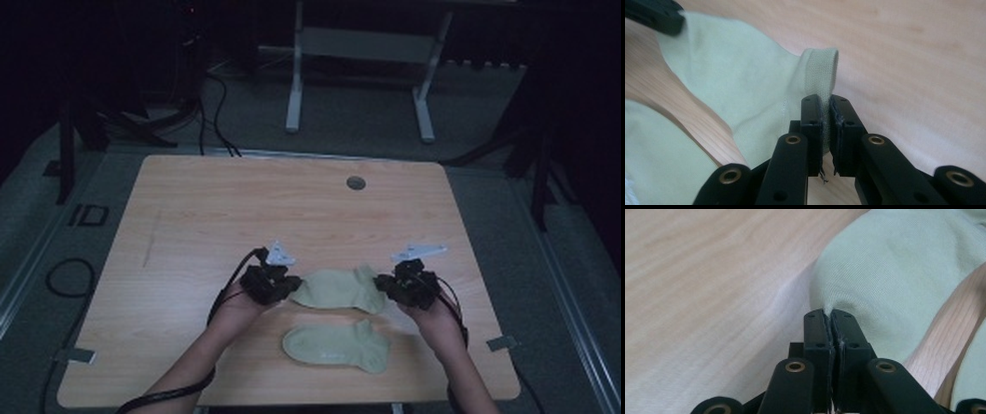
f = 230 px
**Question:** Compute the depth difference, the spot at pixel (x=704, y=220) minus the spot at pixel (x=695, y=379).
a) 10.0 cm
b) 5.9 cm
**Answer:** b

**Question:** what is distance of the sock at (x=910, y=262) to the camera
a) 14.2 cm
b) 2.0 cm
c) 3.9 cm
d) 7.4 cm
**Answer:** a

**Question:** Depth-wise, the spot at pixel (x=834, y=245) or the spot at pixel (x=697, y=225): which comes first?
a) the spot at pixel (x=697, y=225)
b) the spot at pixel (x=834, y=245)
**Answer:** b

